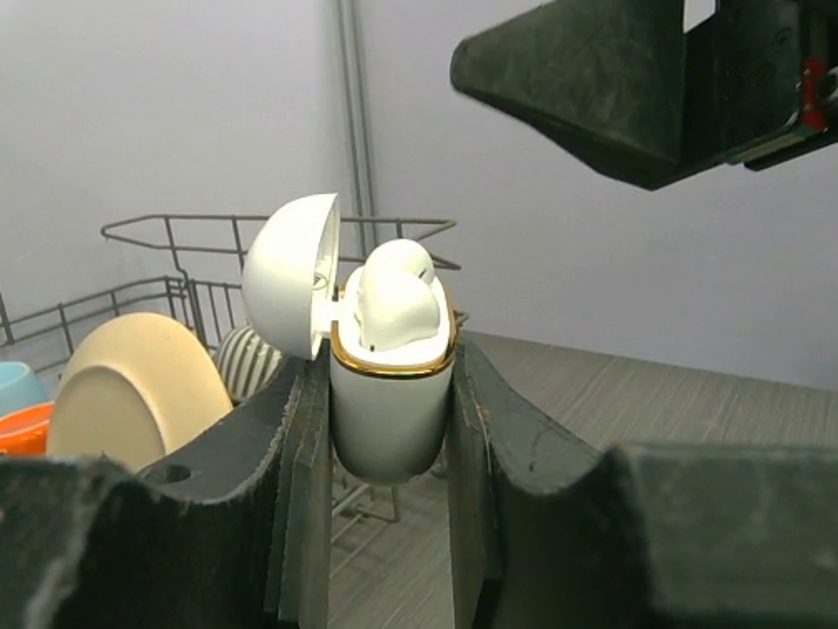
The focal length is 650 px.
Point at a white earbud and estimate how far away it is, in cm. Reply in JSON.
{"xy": [399, 316], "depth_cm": 11.0}
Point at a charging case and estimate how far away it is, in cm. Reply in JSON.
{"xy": [392, 392], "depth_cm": 10.8}
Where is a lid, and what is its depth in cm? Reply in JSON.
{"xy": [292, 259], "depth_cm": 10.9}
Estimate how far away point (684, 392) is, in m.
0.72
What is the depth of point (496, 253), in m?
0.94
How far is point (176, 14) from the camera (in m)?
0.78
